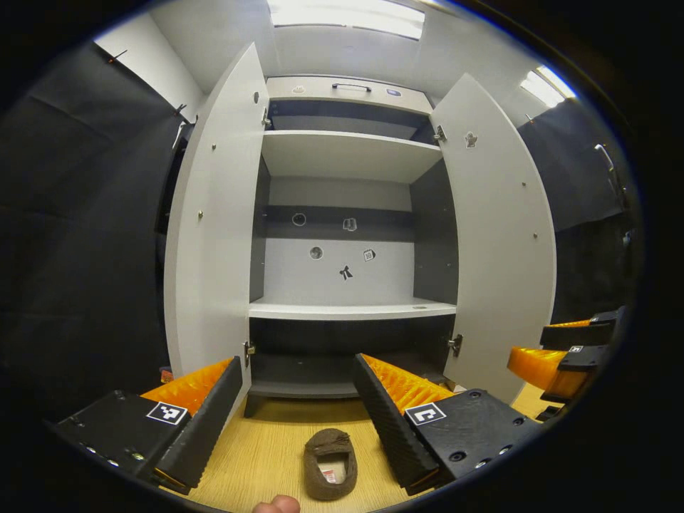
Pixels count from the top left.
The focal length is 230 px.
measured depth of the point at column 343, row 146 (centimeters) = 52.7
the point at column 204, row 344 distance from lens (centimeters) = 20.8
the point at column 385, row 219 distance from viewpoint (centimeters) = 76.3
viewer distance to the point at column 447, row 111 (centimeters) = 43.0
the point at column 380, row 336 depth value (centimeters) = 70.7
